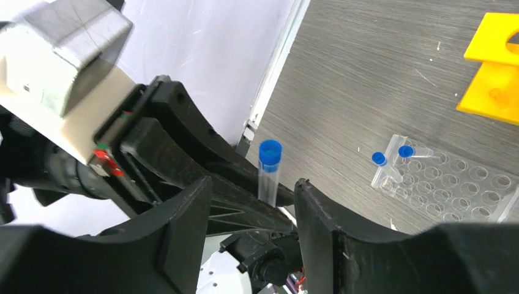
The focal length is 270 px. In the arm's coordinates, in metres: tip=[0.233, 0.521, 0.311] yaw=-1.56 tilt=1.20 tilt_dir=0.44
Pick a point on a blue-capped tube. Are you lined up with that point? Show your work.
Blue-capped tube: pixel (271, 148)
Going straight down, the gripper lands at: (267, 182)
Error right in the image ≈ 0.013 m
Error up in the image ≈ 0.018 m
Image right, in the arm's axes = (cos(yaw), sin(yaw)) = (cos(-1.56), sin(-1.56)) = (0.011, -1.000)
Image up, in the arm's axes = (-sin(yaw), cos(yaw)) = (1.000, 0.011)
Move = error right × image right + error up × image up = 0.013 × (0.011, -1.000) + 0.018 × (1.000, 0.011) = (0.018, -0.013) m
Goal = tip + move = (0.233, 0.521) + (0.018, -0.013) = (0.251, 0.508) m
Distance to move = √(0.018² + (-0.013)²) = 0.022 m
Lined up (within 0.02 m)? 0.022 ≥ 0.02, so no
